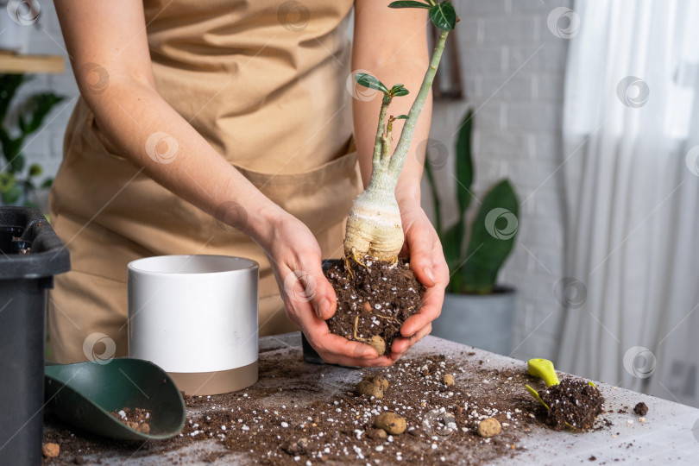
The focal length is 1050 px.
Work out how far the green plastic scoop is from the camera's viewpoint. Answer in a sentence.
I'd estimate 3.4 feet.
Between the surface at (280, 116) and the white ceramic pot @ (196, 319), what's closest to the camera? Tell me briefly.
Looks like the white ceramic pot @ (196, 319).
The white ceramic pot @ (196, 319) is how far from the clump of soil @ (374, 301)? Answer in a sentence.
They're about 0.6 feet apart.
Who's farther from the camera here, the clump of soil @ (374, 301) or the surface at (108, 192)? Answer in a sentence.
The surface at (108, 192), it's more distant.
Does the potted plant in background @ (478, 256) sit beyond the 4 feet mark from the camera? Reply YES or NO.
YES
